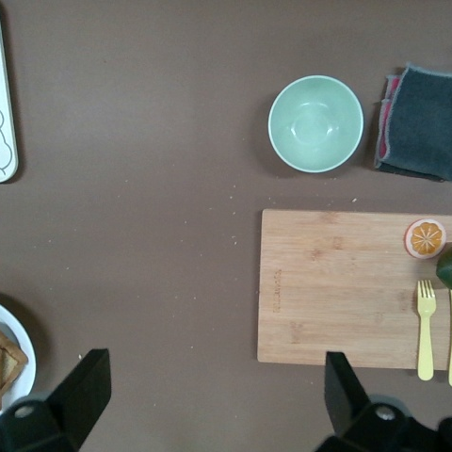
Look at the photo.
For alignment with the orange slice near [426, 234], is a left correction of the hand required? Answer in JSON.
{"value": false}
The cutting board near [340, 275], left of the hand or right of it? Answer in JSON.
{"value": "right"}
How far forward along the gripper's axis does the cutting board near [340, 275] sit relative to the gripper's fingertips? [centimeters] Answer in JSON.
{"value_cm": 36.5}
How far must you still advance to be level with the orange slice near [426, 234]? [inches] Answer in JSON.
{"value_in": 13.8}
